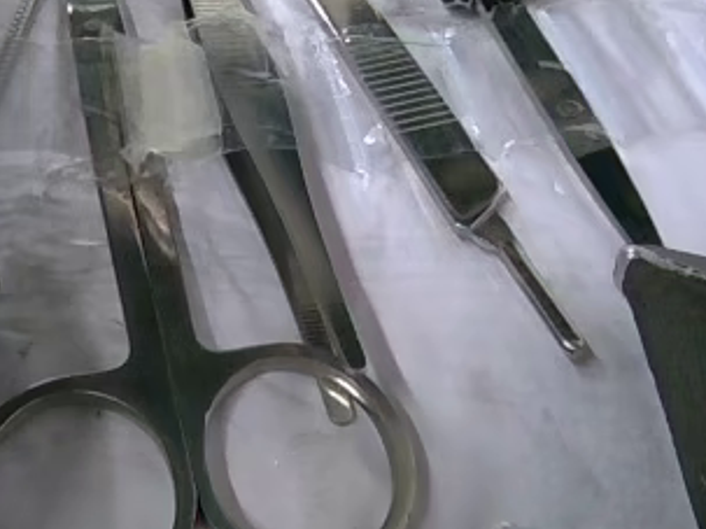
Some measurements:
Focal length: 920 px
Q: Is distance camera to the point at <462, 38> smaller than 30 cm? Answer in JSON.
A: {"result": true}
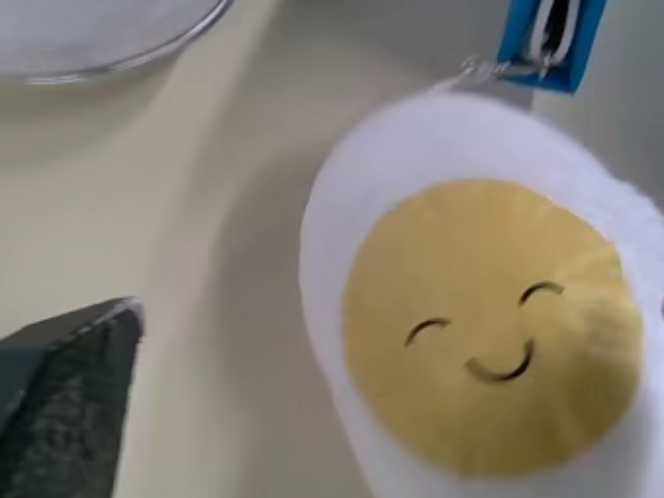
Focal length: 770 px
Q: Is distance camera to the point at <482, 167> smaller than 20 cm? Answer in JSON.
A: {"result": true}
